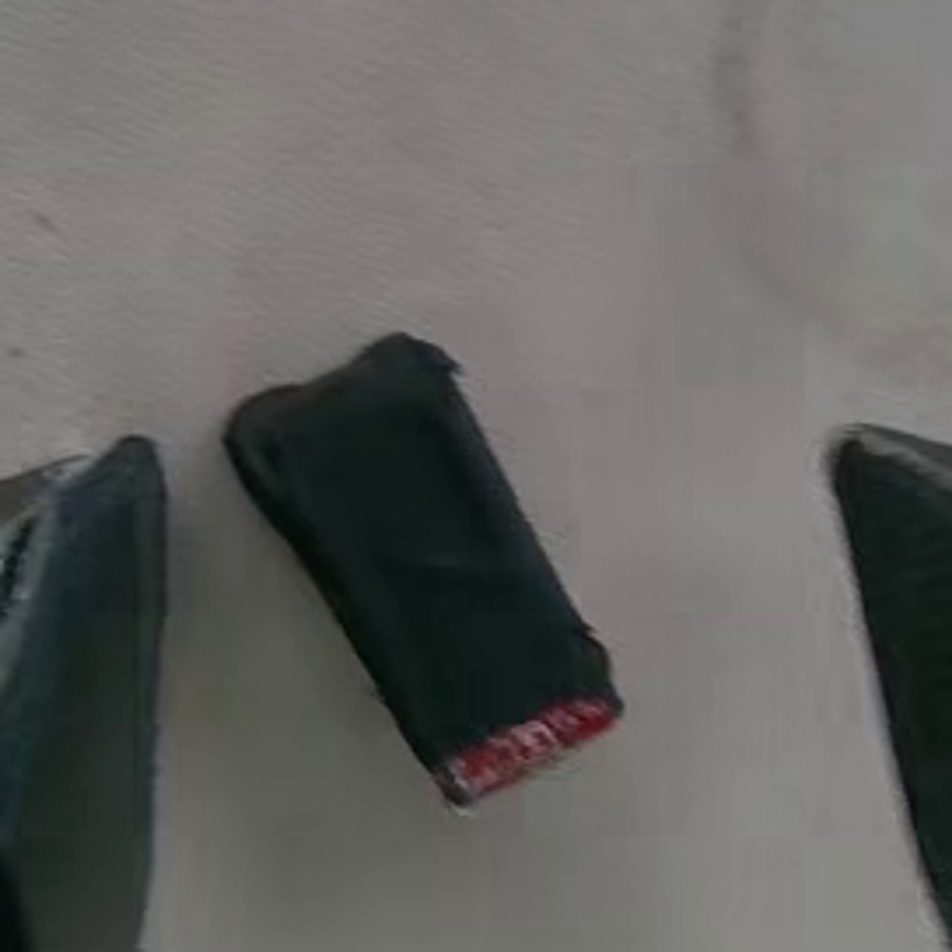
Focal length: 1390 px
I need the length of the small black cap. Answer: Roughly 0.035 m.
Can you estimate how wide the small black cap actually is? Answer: Roughly 0.017 m.
